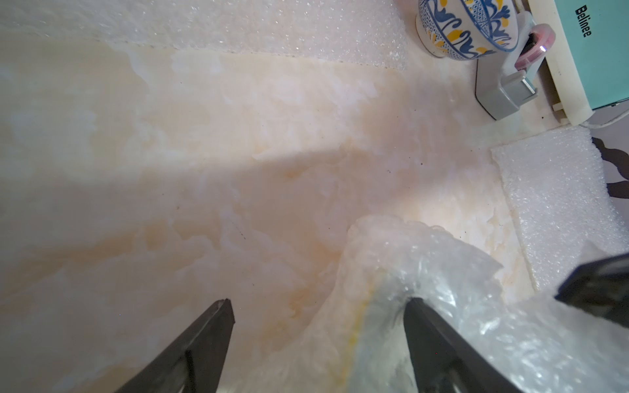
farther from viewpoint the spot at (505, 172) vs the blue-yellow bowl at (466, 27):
spot at (505, 172)
